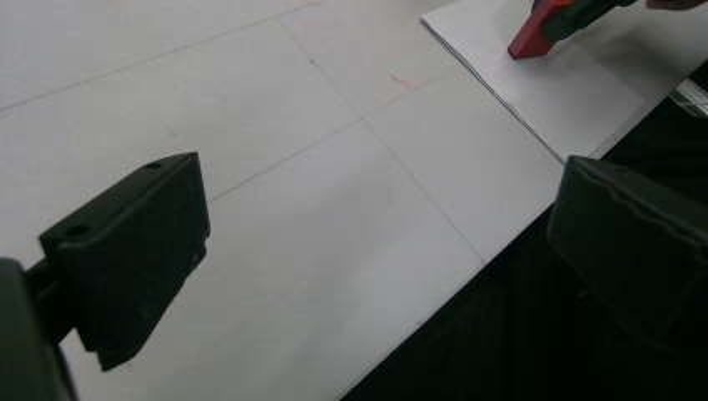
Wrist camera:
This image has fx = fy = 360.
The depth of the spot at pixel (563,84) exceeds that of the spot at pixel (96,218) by 20.0 centimetres.
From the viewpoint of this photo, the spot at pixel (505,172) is 21.8 centimetres away.
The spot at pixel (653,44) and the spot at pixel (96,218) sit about 41.2 centimetres from each other.
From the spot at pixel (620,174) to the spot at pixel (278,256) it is 13.4 centimetres.
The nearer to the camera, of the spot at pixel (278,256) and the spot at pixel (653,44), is the spot at pixel (278,256).
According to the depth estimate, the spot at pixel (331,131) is 20.4 centimetres from the camera.
